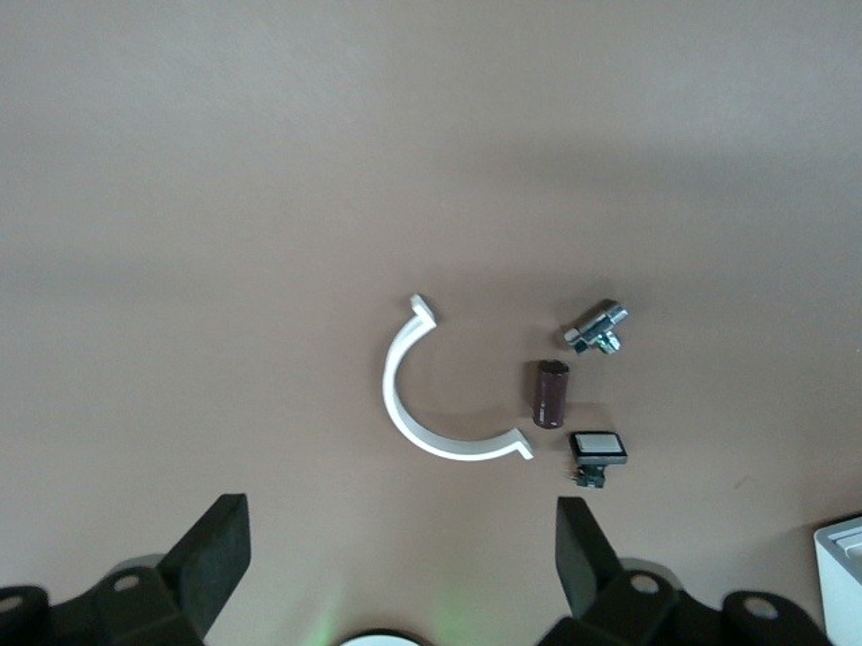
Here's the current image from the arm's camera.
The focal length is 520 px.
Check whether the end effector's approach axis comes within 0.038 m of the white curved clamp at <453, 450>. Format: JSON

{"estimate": false}

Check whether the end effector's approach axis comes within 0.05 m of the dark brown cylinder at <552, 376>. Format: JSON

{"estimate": false}

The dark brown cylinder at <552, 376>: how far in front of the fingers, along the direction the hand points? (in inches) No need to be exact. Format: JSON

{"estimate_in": 12}

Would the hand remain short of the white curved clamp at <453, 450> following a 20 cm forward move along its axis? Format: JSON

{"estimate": true}

